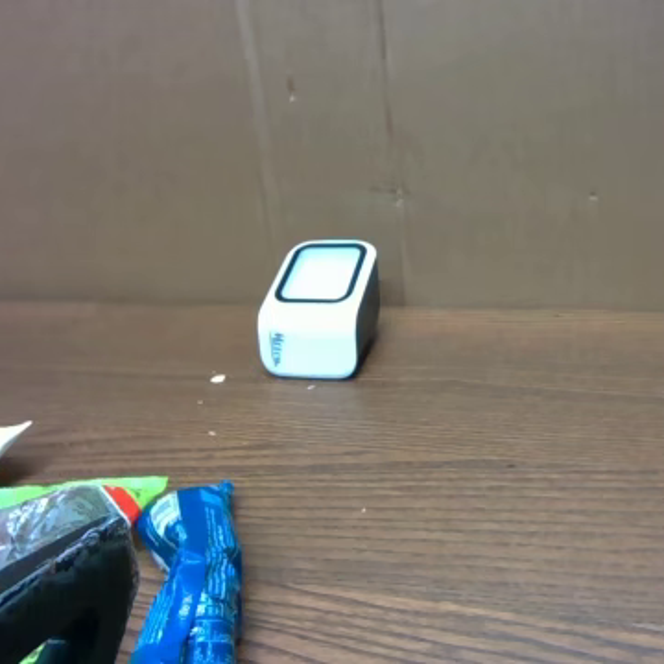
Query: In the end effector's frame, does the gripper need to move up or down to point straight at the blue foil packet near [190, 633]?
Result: To aim directly at the blue foil packet near [190, 633], the end effector must shift, in its own frame, down.
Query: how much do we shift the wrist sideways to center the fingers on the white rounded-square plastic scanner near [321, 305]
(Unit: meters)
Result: My estimate is 0.088 meters left.
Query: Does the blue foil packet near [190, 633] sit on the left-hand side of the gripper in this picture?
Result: Yep.
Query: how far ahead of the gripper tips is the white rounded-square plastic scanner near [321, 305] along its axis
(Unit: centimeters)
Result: Roughly 40.6 centimeters ahead of the tips.
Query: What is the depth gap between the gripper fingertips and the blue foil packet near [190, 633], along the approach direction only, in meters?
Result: The blue foil packet near [190, 633] is 0.104 meters ahead.
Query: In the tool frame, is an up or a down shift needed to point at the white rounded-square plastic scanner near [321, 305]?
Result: To aim directly at the white rounded-square plastic scanner near [321, 305], the end effector must shift, in its own frame, down.
